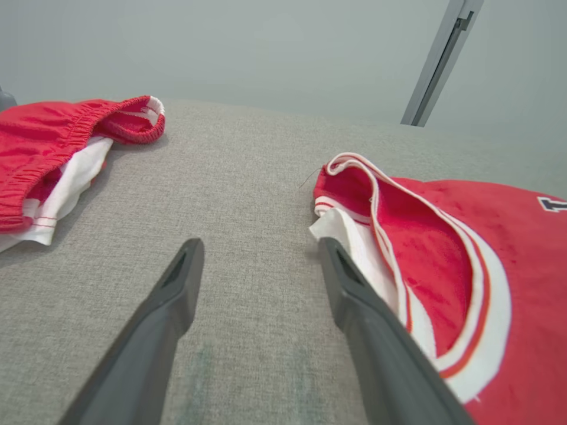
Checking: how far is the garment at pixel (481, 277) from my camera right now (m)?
0.151 m
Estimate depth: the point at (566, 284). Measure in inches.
5.9 in
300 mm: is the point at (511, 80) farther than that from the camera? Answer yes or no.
yes
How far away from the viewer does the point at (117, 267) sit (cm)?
16.9 cm
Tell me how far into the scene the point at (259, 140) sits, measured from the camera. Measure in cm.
30.6 cm
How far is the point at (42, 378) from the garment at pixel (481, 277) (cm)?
21.5 cm
